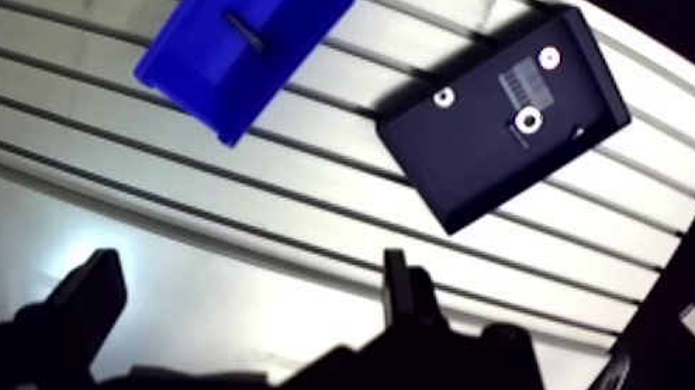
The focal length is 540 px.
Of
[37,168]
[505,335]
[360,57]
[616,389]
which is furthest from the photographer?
[616,389]

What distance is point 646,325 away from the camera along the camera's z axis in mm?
1835

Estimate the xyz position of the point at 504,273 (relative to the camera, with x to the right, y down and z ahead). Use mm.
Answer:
(167, 84, 553)

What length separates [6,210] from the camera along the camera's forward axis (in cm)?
50.5

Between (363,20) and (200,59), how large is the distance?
0.15 m

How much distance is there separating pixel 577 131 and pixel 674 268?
1.62m

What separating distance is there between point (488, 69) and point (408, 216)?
16.1cm

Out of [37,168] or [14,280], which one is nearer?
[37,168]

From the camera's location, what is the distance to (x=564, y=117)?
1.554 feet

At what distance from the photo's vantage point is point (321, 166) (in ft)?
1.65

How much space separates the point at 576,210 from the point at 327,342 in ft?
0.99

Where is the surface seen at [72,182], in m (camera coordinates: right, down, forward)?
(-0.285, -0.014, 0.507)

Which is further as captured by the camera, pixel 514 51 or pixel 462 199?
pixel 462 199

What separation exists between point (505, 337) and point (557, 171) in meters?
0.43

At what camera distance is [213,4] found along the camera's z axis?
42.7cm

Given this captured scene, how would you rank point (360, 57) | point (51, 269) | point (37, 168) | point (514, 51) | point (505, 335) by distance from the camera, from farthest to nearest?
1. point (51, 269)
2. point (37, 168)
3. point (360, 57)
4. point (514, 51)
5. point (505, 335)

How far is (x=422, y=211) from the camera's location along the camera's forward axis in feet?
1.71

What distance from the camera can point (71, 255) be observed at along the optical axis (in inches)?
20.81

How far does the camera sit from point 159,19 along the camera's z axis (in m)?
0.44

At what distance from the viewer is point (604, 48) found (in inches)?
17.75

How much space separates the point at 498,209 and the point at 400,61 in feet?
0.58

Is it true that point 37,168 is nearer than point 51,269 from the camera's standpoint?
Yes

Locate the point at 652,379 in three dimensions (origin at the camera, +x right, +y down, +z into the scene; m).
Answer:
(1.328, 0.800, 1.979)
